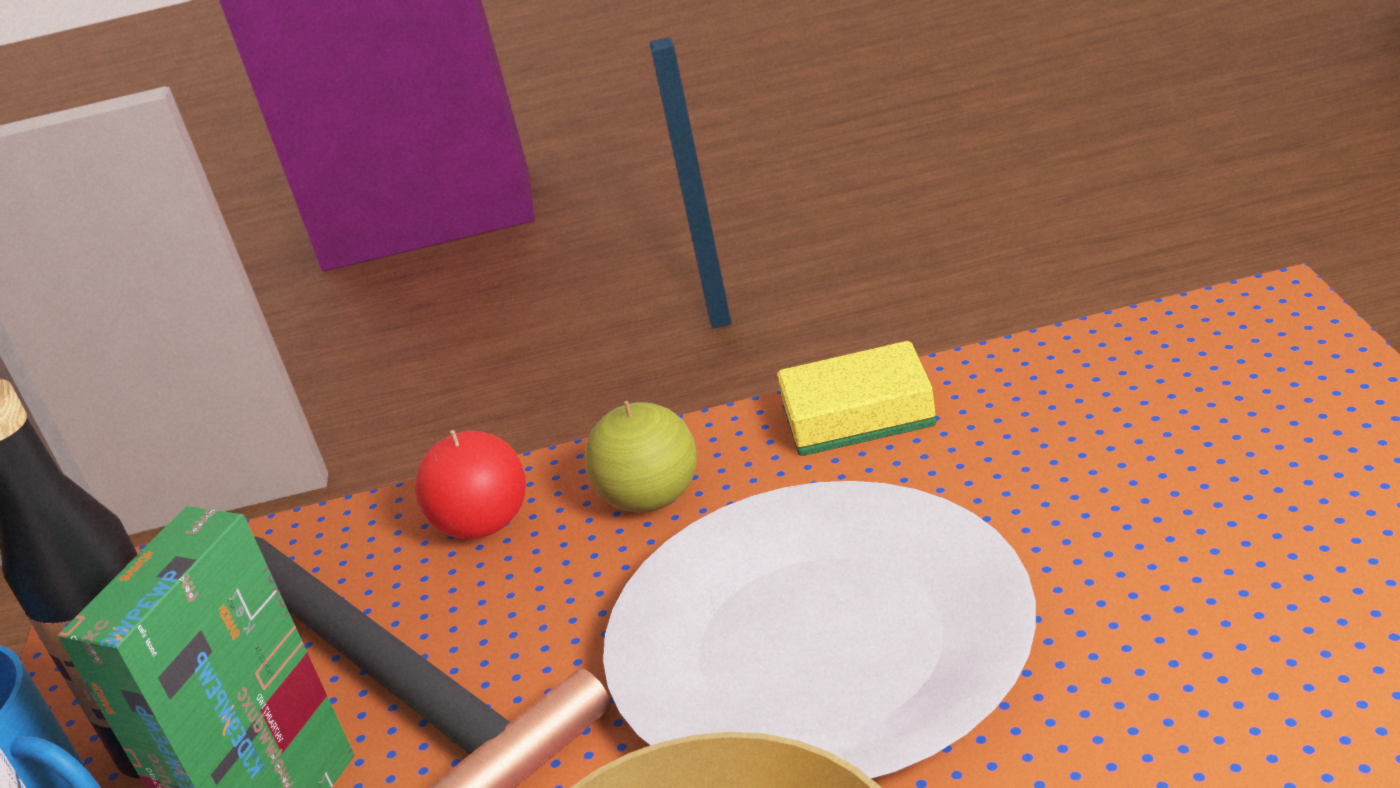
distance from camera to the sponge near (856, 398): 921 millimetres.
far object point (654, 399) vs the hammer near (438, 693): Point (654, 399).
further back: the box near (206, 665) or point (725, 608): Point (725, 608).
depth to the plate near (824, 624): 803 millimetres.
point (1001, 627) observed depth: 761 millimetres.
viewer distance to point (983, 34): 3571 millimetres.
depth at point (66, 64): 4705 millimetres.
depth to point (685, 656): 799 millimetres.
